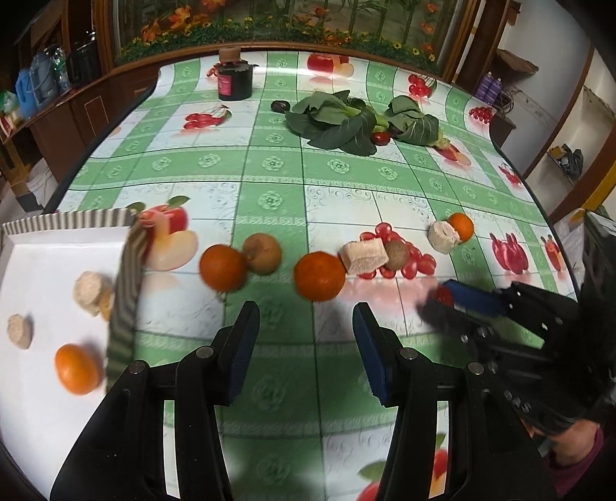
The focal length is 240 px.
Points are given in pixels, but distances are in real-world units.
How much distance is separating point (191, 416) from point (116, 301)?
0.325ft

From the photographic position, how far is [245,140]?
0.247 m

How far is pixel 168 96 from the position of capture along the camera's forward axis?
32.1cm

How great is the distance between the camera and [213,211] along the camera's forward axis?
7.38 inches

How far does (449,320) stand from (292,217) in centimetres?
14.4

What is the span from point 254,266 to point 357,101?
10.57 inches

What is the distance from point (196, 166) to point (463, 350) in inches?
11.85

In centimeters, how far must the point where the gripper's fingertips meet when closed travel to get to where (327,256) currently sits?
4.0

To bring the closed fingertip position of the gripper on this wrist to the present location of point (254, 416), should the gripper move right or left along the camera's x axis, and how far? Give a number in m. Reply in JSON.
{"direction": "left", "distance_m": 0.030}

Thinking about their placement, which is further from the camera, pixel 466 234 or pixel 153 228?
pixel 466 234

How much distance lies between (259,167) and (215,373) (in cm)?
19.9

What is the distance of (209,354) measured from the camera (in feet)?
0.246

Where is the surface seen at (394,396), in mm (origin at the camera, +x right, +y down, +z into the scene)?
(30, 49, 65)

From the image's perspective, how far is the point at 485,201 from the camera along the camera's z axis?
26.4cm

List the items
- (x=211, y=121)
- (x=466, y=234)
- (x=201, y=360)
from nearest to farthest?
1. (x=201, y=360)
2. (x=466, y=234)
3. (x=211, y=121)

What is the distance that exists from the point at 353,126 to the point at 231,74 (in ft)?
0.670

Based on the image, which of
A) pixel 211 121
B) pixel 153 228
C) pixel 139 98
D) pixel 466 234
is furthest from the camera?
pixel 139 98

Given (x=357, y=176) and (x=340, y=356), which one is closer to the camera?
(x=340, y=356)

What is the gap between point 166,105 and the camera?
0.976ft

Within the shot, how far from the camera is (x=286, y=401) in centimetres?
12.2

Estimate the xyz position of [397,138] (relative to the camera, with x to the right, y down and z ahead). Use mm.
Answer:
(134, -165, 299)

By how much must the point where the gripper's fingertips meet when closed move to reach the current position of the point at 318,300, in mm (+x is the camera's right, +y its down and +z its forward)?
(9, -4, 19)

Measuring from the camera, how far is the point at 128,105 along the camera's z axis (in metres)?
0.286

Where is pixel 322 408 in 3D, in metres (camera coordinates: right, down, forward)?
(0.010, 0.095, 0.121)

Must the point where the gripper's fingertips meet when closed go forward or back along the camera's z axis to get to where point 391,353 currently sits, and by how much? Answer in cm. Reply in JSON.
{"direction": "back", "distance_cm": 5.1}

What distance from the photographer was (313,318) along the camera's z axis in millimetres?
152
